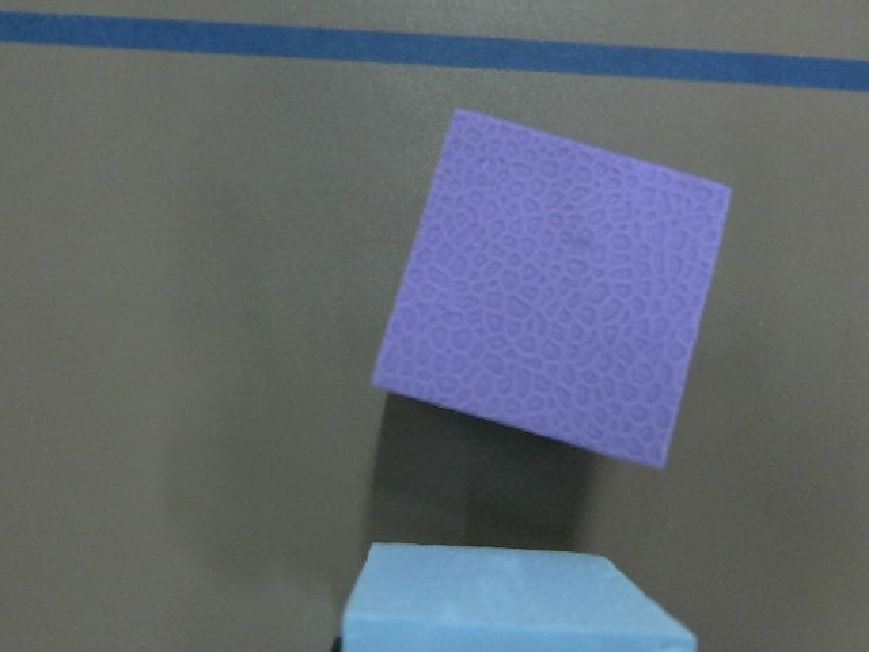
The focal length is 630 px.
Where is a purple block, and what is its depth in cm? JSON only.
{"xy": [557, 285], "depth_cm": 12.7}
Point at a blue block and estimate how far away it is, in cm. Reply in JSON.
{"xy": [509, 603], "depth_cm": 11.4}
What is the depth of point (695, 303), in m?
0.127
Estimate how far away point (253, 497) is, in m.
0.182
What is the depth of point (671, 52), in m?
0.197
